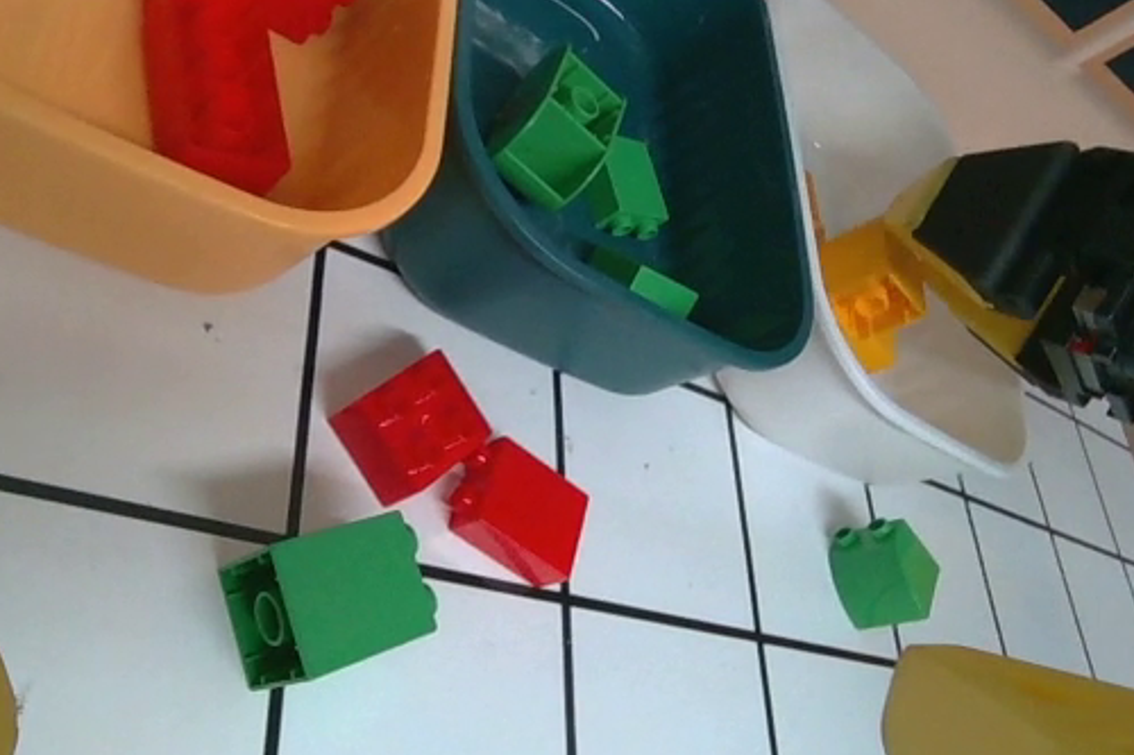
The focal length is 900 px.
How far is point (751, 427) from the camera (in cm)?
38.9
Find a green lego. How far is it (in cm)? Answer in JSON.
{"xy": [559, 123], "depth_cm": 31.8}
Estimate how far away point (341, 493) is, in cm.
25.9
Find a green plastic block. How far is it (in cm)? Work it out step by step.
Position in the image: (327, 599)
Edges: (233, 630), (419, 571)
Span in the image = √((419 − 233)² + (630 − 571)²) = 195 px
True span ≈ 4.9 cm
Depth = focal length × true span ÷ span in the image = 900 × 4.9 ÷ 195 = 22.6 cm
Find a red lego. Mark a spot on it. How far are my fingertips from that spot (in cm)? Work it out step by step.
Where the fingertips would meet: at (449, 687), depth ≈ 9.4 cm
Red lego: at (418, 425), depth ≈ 26.1 cm
Ahead = object depth − fingertip depth = 26.1 − 9.4 = 16.7 cm
Right of the fingertips ≈ -0.6 cm
Down from the fingertips ≈ -1.6 cm
Distance = √(ahead² + right² + down²) = √(16.7² + (-0.6)² + (-1.6)²) = 16.8 cm
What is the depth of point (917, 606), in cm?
36.0
